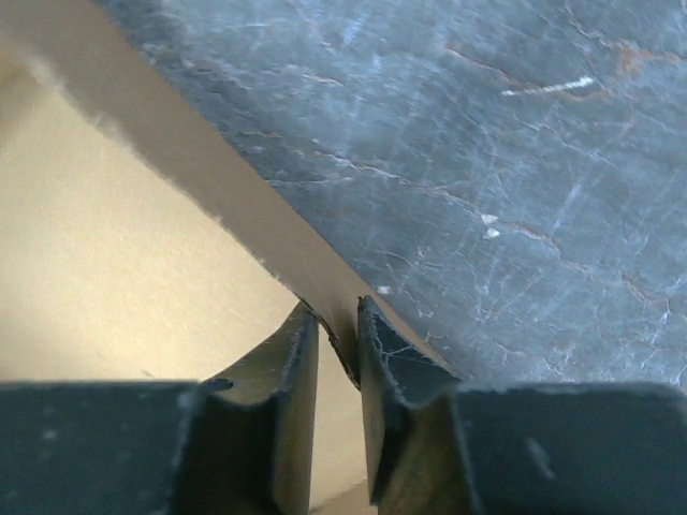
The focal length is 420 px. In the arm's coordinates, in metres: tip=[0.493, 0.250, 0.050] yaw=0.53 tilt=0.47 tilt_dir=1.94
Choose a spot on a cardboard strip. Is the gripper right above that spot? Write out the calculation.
Cardboard strip: at (68, 42)
Spot straight below the gripper: (334, 279)
Error right in the picture ≈ -0.086 m
Error up in the picture ≈ 0.085 m
Picture right, in the arm's axes = (cos(yaw), sin(yaw)) = (cos(0.53), sin(0.53)) = (0.863, 0.506)
Picture up, in the arm's axes = (-sin(yaw), cos(yaw)) = (-0.506, 0.863)
Move = error right × picture right + error up × picture up = -0.086 × (0.863, 0.506) + 0.085 × (-0.506, 0.863) = (-0.117, 0.030) m
New position = tip + move = (0.493, 0.250) + (-0.117, 0.030) = (0.376, 0.280) m
Distance to move = √((-0.117)² + 0.030²) = 0.121 m
Lined up (within 0.02 m)? 0.121 ≥ 0.02, so no
